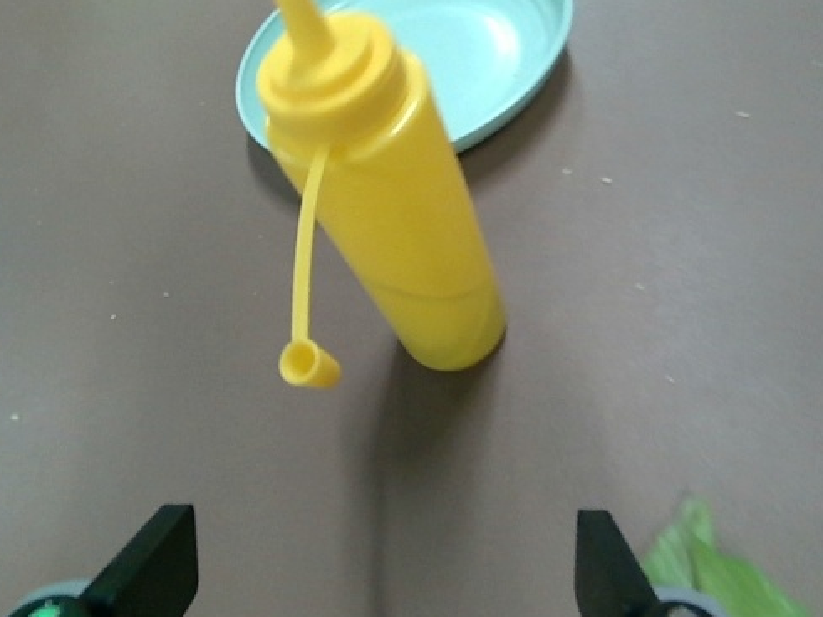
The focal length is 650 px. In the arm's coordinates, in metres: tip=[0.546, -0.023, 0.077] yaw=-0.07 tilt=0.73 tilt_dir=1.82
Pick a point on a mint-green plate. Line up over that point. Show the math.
Mint-green plate: at (476, 0)
Going straight down, the gripper lands at: (465, 572)
Offset right in the picture ≈ 0.023 m
Offset up in the picture ≈ 0.321 m
Picture right, in the arm's axes = (cos(yaw), sin(yaw)) = (cos(-0.07), sin(-0.07)) = (0.998, -0.070)
Picture up, in the arm's axes = (-sin(yaw), cos(yaw)) = (0.070, 0.998)
Move = offset right × picture right + offset up × picture up = 0.023 × (0.998, -0.070) + 0.321 × (0.070, 0.998) = (0.045, 0.319) m
Goal = tip + move = (0.546, -0.023) + (0.045, 0.319) = (0.591, 0.296) m
Length of the move = √(0.045² + 0.319²) = 0.322 m
Lined up before the move (within 0.02 m)? 0.322 ≥ 0.02, so no
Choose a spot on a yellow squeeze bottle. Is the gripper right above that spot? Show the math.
Yellow squeeze bottle: at (357, 138)
Going straight down, the gripper lands at: (465, 572)
Offset right in the picture ≈ 0.008 m, ignoring height (the point only appears left of the landing spot because of the viewpoint)
Offset up in the picture ≈ 0.081 m
Picture right, in the arm's axes = (cos(yaw), sin(yaw)) = (cos(-0.07), sin(-0.07)) = (0.998, -0.070)
Picture up, in the arm's axes = (-sin(yaw), cos(yaw)) = (0.070, 0.998)
Move = offset right × picture right + offset up × picture up = 0.008 × (0.998, -0.070) + 0.081 × (0.070, 0.998) = (0.014, 0.080) m
Goal = tip + move = (0.546, -0.023) + (0.014, 0.080) = (0.560, 0.057) m
Length of the move = √(0.014² + 0.080²) = 0.081 m
Lined up (within 0.02 m)? 0.081 ≥ 0.02, so no
